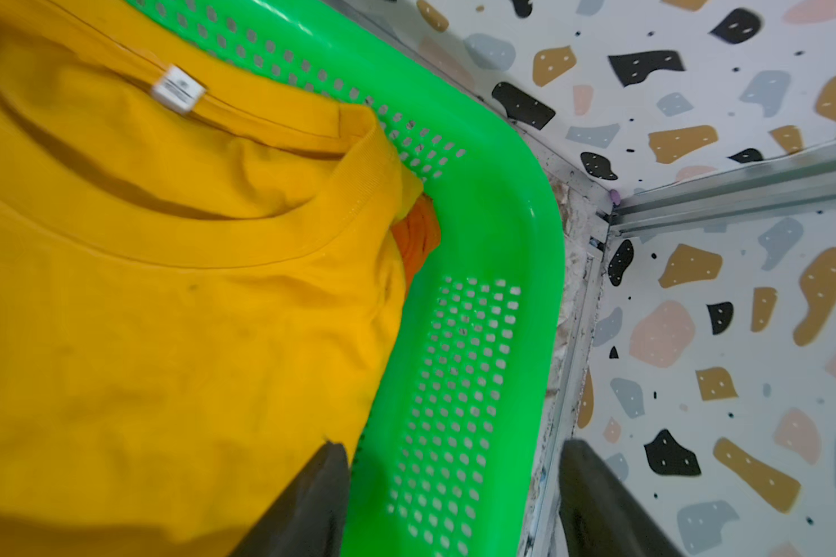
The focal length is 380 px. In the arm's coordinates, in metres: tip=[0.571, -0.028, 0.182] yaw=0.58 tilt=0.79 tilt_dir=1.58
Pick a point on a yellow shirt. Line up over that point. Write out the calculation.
Yellow shirt: pixel (166, 273)
Going straight down, the gripper lands at: (357, 391)
Error right in the picture ≈ -0.081 m
Error up in the picture ≈ 0.050 m
Picture right, in the arm's axes = (cos(yaw), sin(yaw)) = (cos(0.58), sin(0.58)) = (0.836, 0.548)
Picture up, in the arm's axes = (-sin(yaw), cos(yaw)) = (-0.548, 0.836)
Move = error right · picture right + error up · picture up = -0.081 · (0.836, 0.548) + 0.050 · (-0.548, 0.836) = (-0.095, -0.003) m
Goal = tip + move = (0.571, -0.028) + (-0.095, -0.003) = (0.476, -0.031) m
Length of the move = √((-0.095)² + (-0.003)²) = 0.095 m
Lined up to begin with (within 0.02 m)? 0.095 ≥ 0.02, so no
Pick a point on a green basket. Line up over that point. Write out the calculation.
Green basket: pixel (448, 442)
Going straight down, the gripper lands at: (357, 391)
Error right in the picture ≈ 0.052 m
Error up in the picture ≈ -0.029 m
Picture right, in the arm's axes = (cos(yaw), sin(yaw)) = (cos(0.58), sin(0.58)) = (0.836, 0.548)
Picture up, in the arm's axes = (-sin(yaw), cos(yaw)) = (-0.548, 0.836)
Move = error right · picture right + error up · picture up = 0.052 · (0.836, 0.548) + (-0.029) · (-0.548, 0.836) = (0.059, 0.004) m
Goal = tip + move = (0.571, -0.028) + (0.059, 0.004) = (0.630, -0.024) m
Length of the move = √(0.059² + 0.004²) = 0.059 m
Lined up to begin with (within 0.02 m)? 0.059 ≥ 0.02, so no
